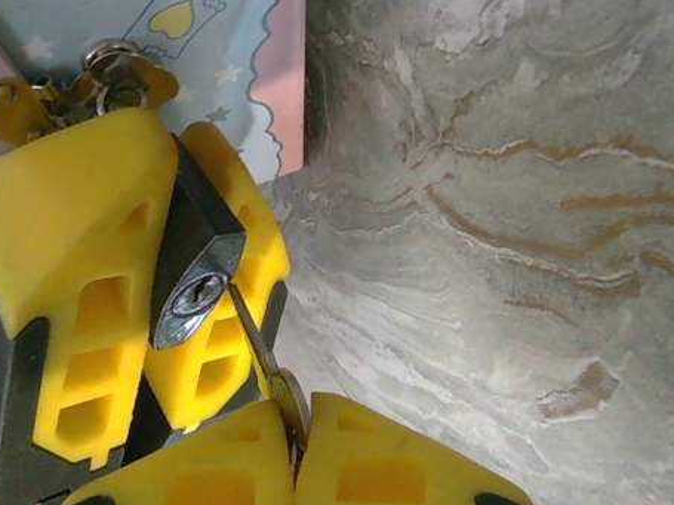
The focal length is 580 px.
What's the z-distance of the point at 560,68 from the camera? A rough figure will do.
I'd estimate 8 centimeters.

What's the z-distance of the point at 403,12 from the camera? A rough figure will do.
I'd estimate 11 centimeters.

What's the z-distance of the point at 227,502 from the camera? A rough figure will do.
I'd estimate 7 centimeters.

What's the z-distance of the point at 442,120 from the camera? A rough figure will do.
I'd estimate 12 centimeters.

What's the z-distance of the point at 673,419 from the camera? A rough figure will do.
I'd estimate 9 centimeters.

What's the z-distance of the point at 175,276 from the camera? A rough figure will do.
I'd estimate 10 centimeters.

